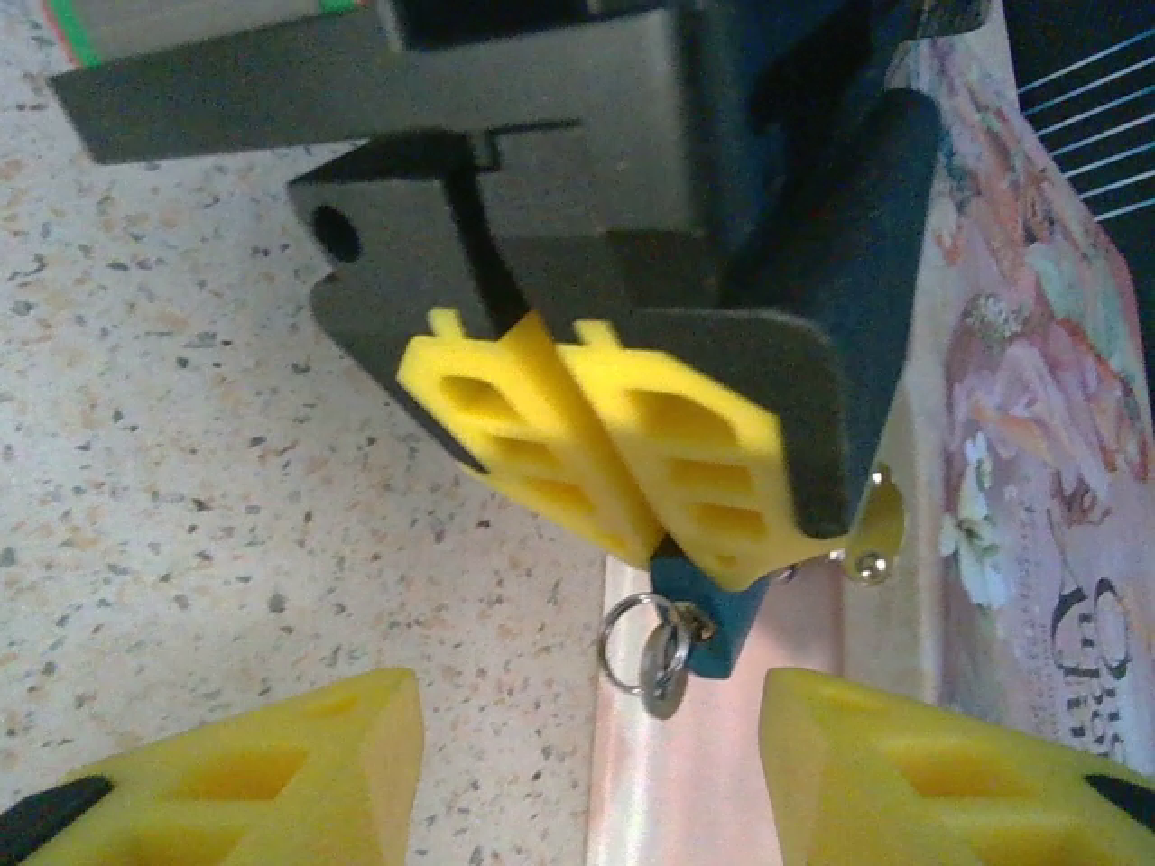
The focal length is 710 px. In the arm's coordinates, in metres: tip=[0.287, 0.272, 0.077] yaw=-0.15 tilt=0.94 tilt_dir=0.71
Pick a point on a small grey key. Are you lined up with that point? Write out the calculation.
Small grey key: at (663, 673)
Spot straight below the gripper: (371, 663)
Offset right in the image ≈ 0.017 m
Offset up in the image ≈ 0.003 m
Image right, in the arm's axes = (cos(yaw), sin(yaw)) = (cos(-0.15), sin(-0.15)) = (0.989, -0.149)
Image up, in the arm's axes = (-sin(yaw), cos(yaw)) = (0.149, 0.989)
Move = offset right * image right + offset up * image up = 0.017 * (0.989, -0.149) + 0.003 * (0.149, 0.989) = (0.017, 0.000) m
Target = tip + move = (0.287, 0.272) + (0.017, 0.000) = (0.304, 0.272) m
Length of the move = sqrt(0.017^2 + 0.000^2) = 0.017 m
Lined up (within 0.02 m)? 0.017 < 0.02, so yes
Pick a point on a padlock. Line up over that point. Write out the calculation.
Padlock: at (874, 531)
Spot straight below the gripper: (371, 663)
Offset right in the image ≈ 0.059 m
Offset up in the image ≈ 0.024 m
Image right, in the arm's axes = (cos(yaw), sin(yaw)) = (cos(-0.15), sin(-0.15)) = (0.989, -0.149)
Image up, in the arm's axes = (-sin(yaw), cos(yaw)) = (0.149, 0.989)
Move = offset right * image right + offset up * image up = 0.059 * (0.989, -0.149) + 0.024 * (0.149, 0.989) = (0.062, 0.015) m
Target = tip + move = (0.287, 0.272) + (0.062, 0.015) = (0.349, 0.287) m
Length of the move = sqrt(0.062^2 + 0.015^2) = 0.064 m
Lined up to begin with (within 0.02 m)? 0.064 >= 0.02, so no
